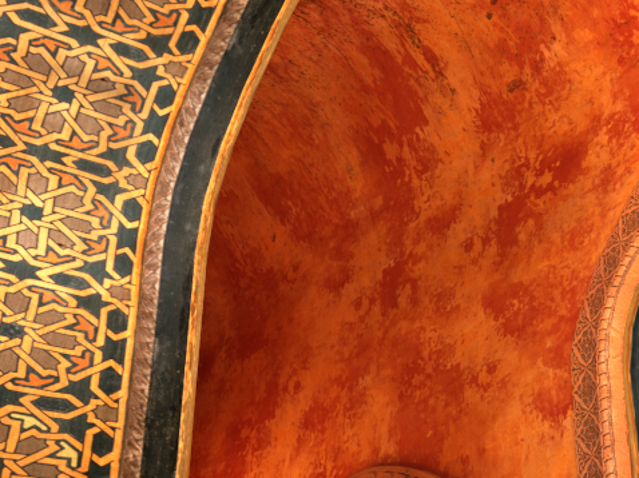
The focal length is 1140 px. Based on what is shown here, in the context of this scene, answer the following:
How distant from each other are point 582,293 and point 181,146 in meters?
2.25

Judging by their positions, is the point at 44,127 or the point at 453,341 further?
the point at 453,341

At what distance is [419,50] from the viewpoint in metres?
6.26

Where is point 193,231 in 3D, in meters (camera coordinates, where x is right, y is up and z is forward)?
(-0.41, 0.02, 3.93)

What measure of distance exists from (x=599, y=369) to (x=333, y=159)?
2.65 meters

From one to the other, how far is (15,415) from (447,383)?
3.00 metres

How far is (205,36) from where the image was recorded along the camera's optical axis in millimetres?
3826

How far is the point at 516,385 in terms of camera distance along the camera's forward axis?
18.0 ft

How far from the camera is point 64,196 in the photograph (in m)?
3.71

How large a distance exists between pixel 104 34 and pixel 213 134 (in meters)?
0.49

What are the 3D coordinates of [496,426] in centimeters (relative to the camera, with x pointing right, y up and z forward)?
(89, -93, 554)

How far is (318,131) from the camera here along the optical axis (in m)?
7.04

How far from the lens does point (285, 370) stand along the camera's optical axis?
743 cm

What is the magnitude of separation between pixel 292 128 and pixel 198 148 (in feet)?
10.7

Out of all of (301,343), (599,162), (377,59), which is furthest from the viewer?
(301,343)

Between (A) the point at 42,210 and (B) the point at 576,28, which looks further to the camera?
(B) the point at 576,28

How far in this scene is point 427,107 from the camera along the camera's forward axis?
639 centimetres

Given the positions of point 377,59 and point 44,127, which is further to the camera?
point 377,59

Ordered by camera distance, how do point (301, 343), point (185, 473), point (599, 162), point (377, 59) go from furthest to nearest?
point (301, 343) > point (377, 59) > point (599, 162) > point (185, 473)

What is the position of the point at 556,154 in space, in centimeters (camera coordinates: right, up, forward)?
(120, 43, 568)

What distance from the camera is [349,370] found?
6.79 metres

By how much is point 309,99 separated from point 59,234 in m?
3.44

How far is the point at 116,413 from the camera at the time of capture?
11.7 feet
